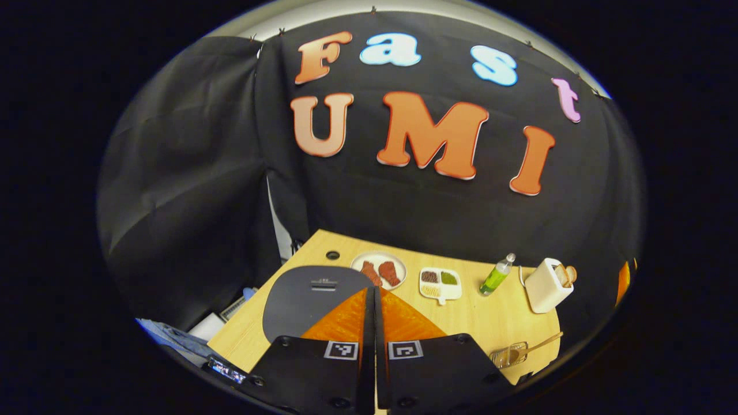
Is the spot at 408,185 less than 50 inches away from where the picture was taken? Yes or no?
Yes.
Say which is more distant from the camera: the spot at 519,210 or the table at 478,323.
spot at 519,210
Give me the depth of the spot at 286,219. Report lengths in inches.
43.5
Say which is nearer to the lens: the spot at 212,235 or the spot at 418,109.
spot at 418,109
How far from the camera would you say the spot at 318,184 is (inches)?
32.5
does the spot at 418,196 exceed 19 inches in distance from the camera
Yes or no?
Yes.
